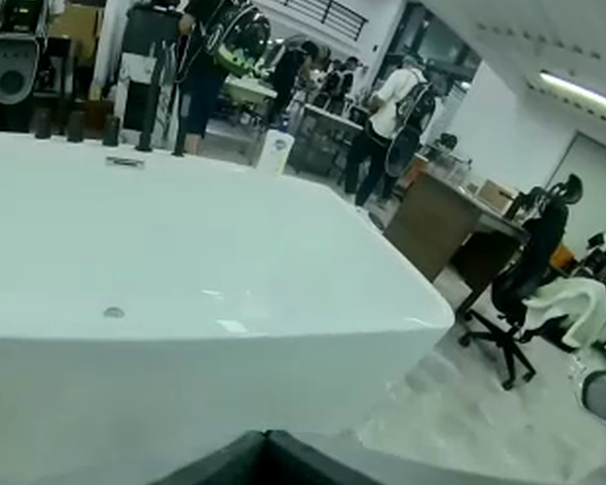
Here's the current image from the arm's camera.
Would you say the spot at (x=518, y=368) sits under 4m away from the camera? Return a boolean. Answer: true
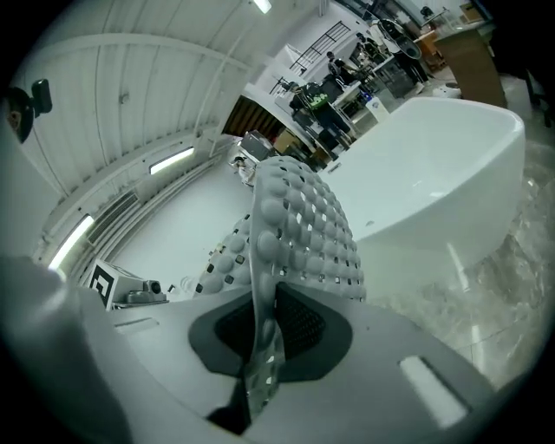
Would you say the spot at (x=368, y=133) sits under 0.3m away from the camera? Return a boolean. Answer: false
